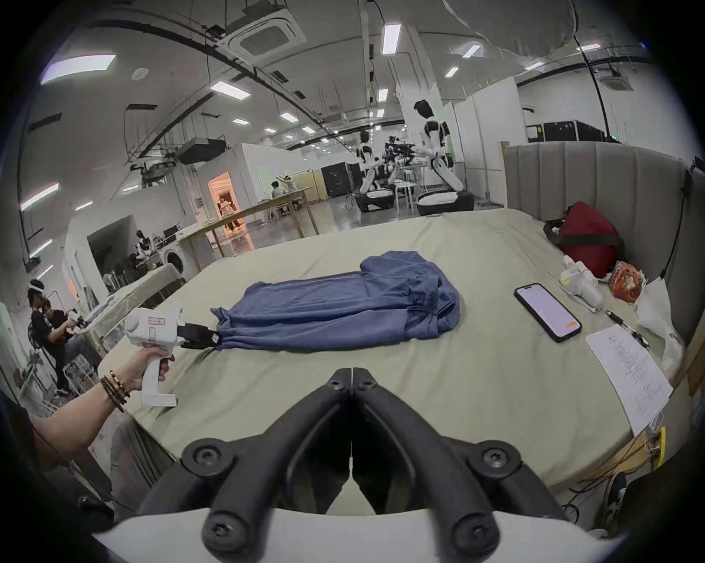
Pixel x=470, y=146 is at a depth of 2.72 meters.
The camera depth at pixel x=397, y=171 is 4.50 meters.
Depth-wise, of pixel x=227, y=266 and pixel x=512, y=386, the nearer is pixel x=512, y=386.
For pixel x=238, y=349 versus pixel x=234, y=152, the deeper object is pixel x=234, y=152.
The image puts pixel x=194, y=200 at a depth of 6.00 meters.
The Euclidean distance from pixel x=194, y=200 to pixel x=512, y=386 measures 8.98 meters.
